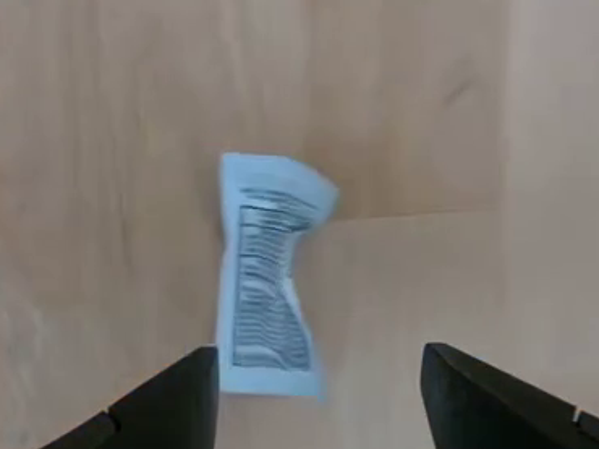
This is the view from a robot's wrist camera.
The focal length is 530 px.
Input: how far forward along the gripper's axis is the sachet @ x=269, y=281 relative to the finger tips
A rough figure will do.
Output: about 3 centimetres
